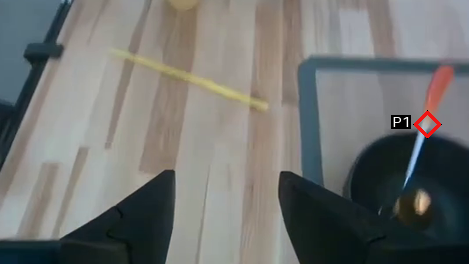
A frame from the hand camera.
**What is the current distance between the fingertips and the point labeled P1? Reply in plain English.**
Distance from the fingertips to the point labeled P1: 10.5 inches.

